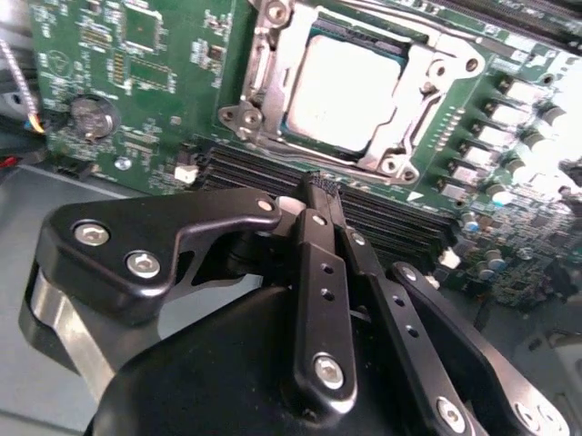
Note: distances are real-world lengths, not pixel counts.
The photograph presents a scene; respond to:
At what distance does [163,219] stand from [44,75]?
0.147 meters

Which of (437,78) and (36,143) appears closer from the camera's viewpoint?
(437,78)

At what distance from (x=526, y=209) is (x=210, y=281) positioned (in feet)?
0.547

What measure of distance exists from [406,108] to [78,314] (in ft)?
0.467

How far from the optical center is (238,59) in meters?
0.159

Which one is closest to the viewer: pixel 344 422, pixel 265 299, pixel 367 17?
pixel 344 422

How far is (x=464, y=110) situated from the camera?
0.159m

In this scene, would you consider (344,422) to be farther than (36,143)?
No

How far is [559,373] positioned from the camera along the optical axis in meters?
0.165

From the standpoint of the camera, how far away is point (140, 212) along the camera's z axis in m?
0.084

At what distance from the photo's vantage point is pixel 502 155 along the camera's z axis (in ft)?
0.554

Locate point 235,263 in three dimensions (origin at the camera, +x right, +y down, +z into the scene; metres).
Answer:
(-0.017, 0.014, 0.109)

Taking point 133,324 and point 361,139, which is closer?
point 133,324

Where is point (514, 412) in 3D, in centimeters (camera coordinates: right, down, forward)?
(4.8, 4.2, 7.6)

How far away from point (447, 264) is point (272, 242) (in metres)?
0.117

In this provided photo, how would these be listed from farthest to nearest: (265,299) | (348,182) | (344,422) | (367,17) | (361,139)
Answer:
1. (348,182)
2. (361,139)
3. (367,17)
4. (265,299)
5. (344,422)

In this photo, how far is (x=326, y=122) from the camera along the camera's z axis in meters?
0.162

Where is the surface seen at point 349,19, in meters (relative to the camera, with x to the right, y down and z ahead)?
(0.023, -0.077, 0.140)

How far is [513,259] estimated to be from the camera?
0.203 meters

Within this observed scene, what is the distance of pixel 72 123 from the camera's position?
0.623 ft

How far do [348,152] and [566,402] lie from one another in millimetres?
147

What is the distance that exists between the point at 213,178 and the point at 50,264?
0.128 m

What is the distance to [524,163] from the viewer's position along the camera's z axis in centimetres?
16.4
